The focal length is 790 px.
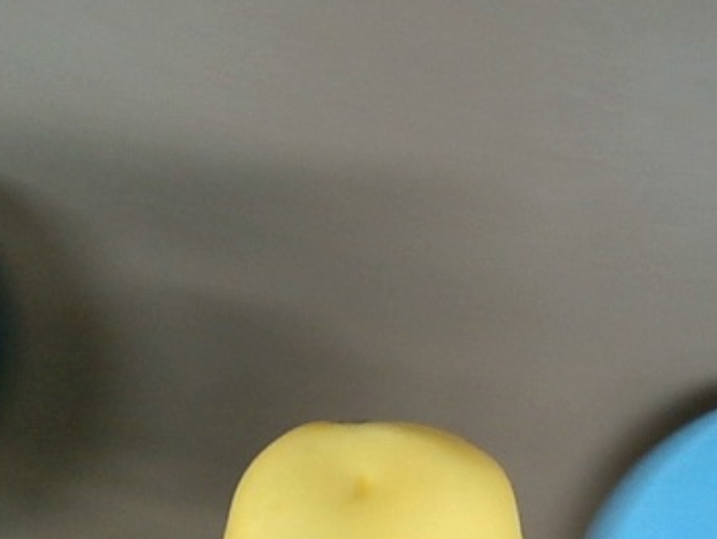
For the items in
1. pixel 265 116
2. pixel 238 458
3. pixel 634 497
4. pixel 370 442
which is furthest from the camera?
pixel 238 458

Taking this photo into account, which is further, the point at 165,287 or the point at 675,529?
the point at 165,287

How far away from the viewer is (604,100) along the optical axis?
0.293 meters

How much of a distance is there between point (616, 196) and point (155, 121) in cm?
18.7

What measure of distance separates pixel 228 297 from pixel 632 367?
0.168m

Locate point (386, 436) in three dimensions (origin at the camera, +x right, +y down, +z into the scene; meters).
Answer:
(0.005, 0.032, 0.148)

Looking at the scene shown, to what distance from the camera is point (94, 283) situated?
347mm

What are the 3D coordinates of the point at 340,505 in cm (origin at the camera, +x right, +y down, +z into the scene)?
(-0.3, 4.1, 13.6)

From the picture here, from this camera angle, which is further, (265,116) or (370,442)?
(265,116)

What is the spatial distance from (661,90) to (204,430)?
234mm

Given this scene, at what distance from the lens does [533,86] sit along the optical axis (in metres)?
0.298

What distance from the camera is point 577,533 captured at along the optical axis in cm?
31.6

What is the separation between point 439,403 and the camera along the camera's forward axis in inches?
12.70

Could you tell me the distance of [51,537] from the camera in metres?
0.370

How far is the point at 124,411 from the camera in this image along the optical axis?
35.3cm

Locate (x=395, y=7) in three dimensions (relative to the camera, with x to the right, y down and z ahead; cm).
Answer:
(1.4, -10.0, 30.5)

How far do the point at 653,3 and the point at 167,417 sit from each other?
0.260 meters

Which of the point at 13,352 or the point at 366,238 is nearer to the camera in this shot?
the point at 366,238

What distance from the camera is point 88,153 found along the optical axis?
340 mm

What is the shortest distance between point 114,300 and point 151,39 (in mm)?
109

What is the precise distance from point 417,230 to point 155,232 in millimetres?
110

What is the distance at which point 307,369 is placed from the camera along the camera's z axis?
333 millimetres

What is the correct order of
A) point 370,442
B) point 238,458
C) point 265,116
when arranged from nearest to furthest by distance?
point 370,442 < point 265,116 < point 238,458
